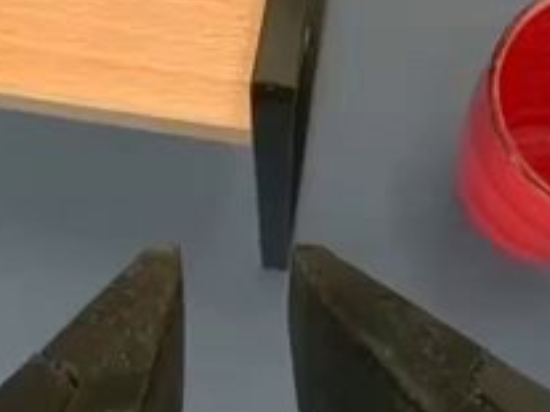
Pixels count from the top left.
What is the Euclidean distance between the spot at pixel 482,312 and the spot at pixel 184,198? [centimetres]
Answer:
Around 13.3 centimetres
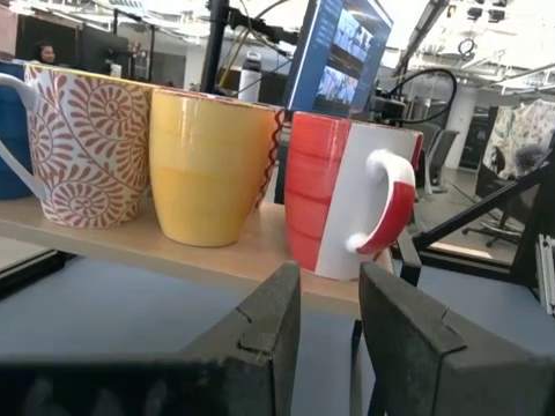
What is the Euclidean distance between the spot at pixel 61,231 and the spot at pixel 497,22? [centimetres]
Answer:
Around 498.2 centimetres
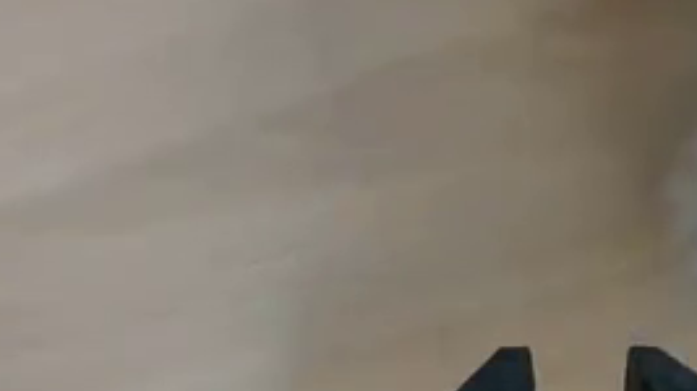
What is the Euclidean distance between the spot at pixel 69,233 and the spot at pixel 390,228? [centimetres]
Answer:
Around 7.7 centimetres
